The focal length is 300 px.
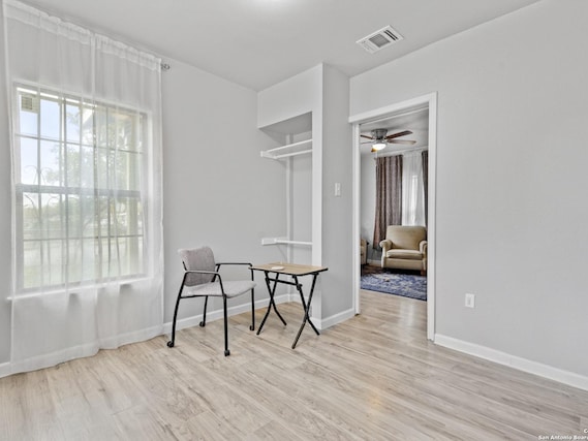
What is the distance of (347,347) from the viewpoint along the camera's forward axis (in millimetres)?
2557

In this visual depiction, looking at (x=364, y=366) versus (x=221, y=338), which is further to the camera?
(x=221, y=338)

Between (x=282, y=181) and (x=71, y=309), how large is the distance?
100 inches

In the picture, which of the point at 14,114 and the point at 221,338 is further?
the point at 221,338

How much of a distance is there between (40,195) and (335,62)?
8.96ft

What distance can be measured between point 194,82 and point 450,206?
2737mm

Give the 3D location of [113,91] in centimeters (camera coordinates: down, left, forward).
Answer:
(-107, 150, 251)

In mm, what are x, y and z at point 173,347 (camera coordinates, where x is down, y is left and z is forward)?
(1076, 1023, 2558)

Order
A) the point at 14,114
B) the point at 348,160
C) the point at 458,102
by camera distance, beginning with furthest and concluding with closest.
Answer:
the point at 348,160 → the point at 458,102 → the point at 14,114

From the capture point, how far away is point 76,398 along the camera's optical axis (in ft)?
6.08

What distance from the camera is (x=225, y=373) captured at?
2133 millimetres

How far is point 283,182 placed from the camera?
3.96 m

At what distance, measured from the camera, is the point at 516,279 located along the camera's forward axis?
2216mm

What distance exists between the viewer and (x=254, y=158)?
3643 mm

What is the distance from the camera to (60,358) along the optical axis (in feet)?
7.40

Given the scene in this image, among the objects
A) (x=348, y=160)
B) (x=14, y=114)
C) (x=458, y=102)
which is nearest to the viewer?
(x=14, y=114)

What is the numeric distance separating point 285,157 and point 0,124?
2.61 metres

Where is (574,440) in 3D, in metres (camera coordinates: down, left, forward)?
(1.09, -1.38, 1.48)

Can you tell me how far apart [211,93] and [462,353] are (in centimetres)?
342

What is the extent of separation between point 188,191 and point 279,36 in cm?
166

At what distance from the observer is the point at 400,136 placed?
16.6 ft

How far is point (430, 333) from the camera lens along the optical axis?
2.69m

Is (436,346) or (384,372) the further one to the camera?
(436,346)
